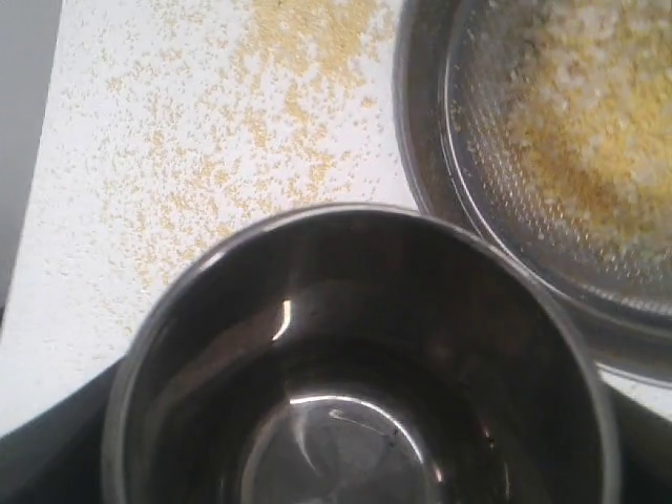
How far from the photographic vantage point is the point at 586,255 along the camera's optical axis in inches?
9.20

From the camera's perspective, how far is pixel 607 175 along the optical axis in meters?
0.223

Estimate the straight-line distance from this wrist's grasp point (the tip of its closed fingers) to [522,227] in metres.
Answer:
0.155

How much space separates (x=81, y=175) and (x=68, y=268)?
9.3 cm

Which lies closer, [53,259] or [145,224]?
[145,224]

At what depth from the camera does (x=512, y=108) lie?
23.8 cm

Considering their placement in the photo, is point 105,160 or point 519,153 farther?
point 105,160

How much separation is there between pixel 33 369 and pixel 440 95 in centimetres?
51.9

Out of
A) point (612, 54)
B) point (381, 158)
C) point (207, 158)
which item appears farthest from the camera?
point (207, 158)

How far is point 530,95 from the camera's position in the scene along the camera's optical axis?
0.763 feet

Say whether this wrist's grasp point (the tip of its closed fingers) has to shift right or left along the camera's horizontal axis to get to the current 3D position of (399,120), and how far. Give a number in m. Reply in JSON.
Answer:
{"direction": "right", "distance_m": 0.026}

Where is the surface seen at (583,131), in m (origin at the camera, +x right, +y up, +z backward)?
(0.107, 0.042, -0.225)

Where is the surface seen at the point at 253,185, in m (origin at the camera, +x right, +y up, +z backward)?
(-0.054, 0.029, -0.342)

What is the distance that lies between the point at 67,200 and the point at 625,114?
17.49 inches

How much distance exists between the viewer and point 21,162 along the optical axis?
1.696ft

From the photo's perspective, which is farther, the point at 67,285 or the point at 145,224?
the point at 67,285

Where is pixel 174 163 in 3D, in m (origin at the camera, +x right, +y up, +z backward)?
(-0.119, 0.048, -0.383)

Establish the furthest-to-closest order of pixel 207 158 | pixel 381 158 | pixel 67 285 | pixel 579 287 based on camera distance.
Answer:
1. pixel 67 285
2. pixel 207 158
3. pixel 381 158
4. pixel 579 287

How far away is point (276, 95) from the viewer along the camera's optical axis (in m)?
0.320

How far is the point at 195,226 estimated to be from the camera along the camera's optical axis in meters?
0.380

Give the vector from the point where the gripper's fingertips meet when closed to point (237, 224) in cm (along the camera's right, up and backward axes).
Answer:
(-6.9, 3.5, -23.6)

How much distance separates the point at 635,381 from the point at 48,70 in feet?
1.724

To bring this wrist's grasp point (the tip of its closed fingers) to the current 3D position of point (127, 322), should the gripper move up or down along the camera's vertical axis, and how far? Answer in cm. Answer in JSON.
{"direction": "down", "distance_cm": 4.9}

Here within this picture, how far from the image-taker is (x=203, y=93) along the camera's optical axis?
355 millimetres

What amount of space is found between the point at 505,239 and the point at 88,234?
1.207 feet

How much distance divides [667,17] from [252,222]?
24.7cm

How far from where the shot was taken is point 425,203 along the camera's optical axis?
0.715 feet
